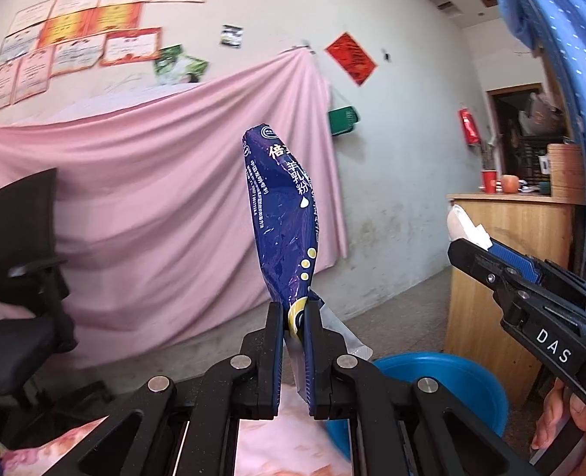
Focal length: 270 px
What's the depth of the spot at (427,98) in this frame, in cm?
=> 184.8 centimeters
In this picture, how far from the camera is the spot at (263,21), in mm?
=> 1083 millimeters
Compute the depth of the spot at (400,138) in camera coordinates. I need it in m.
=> 1.645 meters
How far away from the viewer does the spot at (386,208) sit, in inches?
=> 63.0 inches
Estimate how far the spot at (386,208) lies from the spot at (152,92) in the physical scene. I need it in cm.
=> 144.1 centimeters
